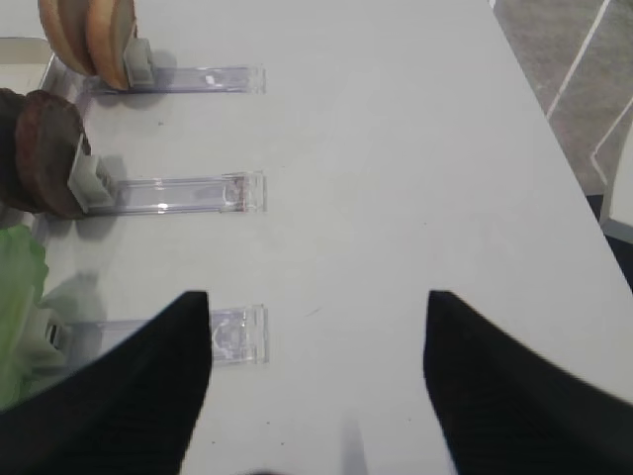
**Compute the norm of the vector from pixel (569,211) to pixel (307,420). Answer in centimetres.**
27.5 centimetres

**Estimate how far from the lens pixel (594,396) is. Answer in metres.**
0.073 metres

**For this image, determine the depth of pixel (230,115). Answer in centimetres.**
45.9 centimetres

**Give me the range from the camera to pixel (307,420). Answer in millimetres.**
300 millimetres

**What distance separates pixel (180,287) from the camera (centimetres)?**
35.1 centimetres

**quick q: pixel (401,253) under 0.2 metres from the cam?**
nope

